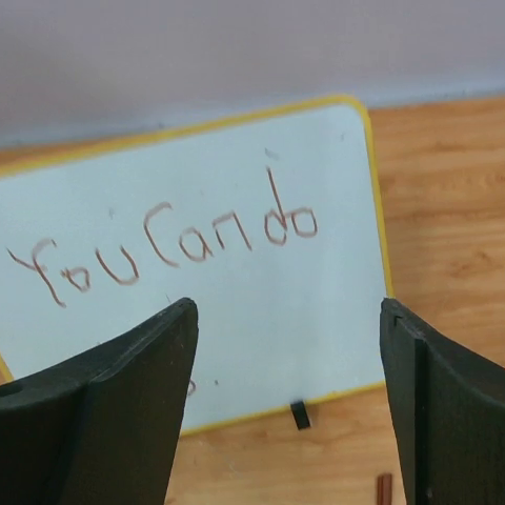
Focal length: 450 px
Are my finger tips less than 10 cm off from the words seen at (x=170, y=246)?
No.
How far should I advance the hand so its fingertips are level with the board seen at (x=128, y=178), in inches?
Roughly 7.1 in.
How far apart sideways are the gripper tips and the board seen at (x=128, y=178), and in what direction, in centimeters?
12.9 cm to the left.
